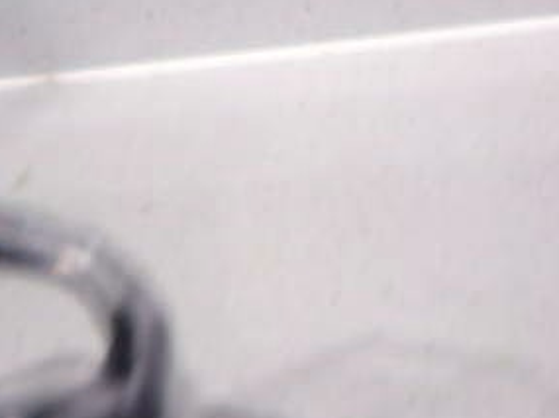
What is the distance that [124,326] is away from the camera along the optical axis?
0.212 metres

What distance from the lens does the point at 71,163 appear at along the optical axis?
27.7 cm

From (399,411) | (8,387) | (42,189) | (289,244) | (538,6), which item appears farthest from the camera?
(538,6)

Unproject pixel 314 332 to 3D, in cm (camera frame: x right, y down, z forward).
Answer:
(0.8, 2.8, 20.0)

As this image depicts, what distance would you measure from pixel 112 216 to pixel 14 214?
0.103ft

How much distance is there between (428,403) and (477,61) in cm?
14.3

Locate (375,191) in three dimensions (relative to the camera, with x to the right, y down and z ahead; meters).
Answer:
(0.026, -0.005, 0.240)

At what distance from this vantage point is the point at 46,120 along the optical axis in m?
0.302

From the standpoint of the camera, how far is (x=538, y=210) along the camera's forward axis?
0.223 metres

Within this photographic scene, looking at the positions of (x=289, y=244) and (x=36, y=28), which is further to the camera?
(x=36, y=28)

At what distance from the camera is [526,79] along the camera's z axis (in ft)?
0.901

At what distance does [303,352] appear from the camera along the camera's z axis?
0.640ft

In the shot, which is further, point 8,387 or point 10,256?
point 10,256

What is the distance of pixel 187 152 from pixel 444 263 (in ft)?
0.314

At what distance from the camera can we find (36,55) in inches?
12.58

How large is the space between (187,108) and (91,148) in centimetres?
3.5

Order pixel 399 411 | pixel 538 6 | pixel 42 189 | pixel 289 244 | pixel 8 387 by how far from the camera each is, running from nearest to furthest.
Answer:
pixel 399 411 → pixel 8 387 → pixel 289 244 → pixel 42 189 → pixel 538 6

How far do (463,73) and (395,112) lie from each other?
29 mm

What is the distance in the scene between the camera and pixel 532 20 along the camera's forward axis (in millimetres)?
297

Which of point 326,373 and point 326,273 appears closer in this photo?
point 326,373

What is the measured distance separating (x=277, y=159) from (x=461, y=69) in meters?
0.070

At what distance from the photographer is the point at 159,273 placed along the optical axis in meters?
0.226

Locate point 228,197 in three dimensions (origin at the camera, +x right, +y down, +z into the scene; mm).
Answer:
(-14, -3, 249)
